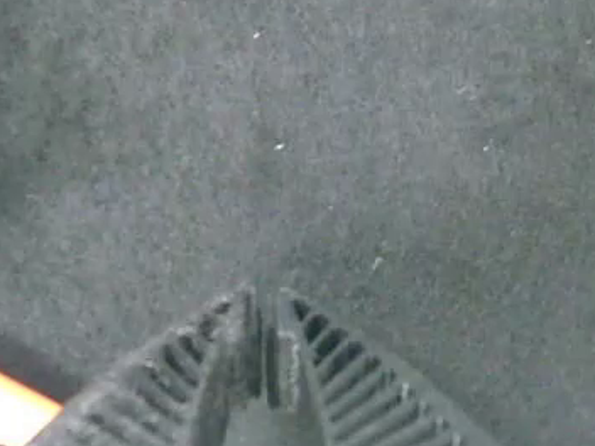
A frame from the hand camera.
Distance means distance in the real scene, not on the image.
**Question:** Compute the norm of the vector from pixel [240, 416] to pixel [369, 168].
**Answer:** My estimate is 5.0cm.

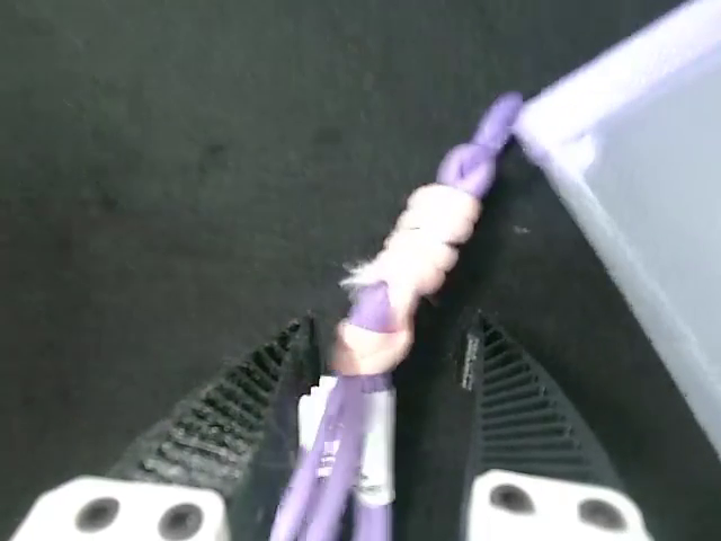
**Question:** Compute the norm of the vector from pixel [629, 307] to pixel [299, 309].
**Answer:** My estimate is 8.7cm.

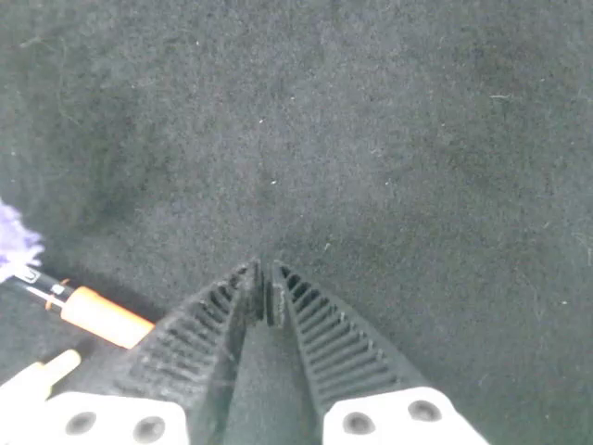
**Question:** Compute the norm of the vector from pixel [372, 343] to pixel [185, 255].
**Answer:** My estimate is 6.9cm.

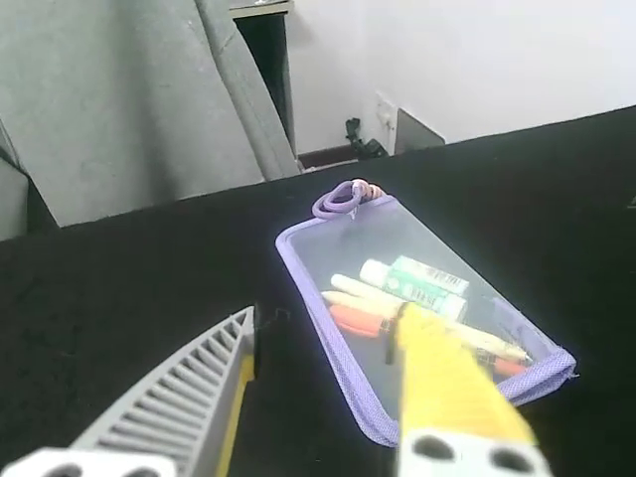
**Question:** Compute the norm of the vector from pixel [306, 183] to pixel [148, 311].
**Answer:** My estimate is 23.3cm.

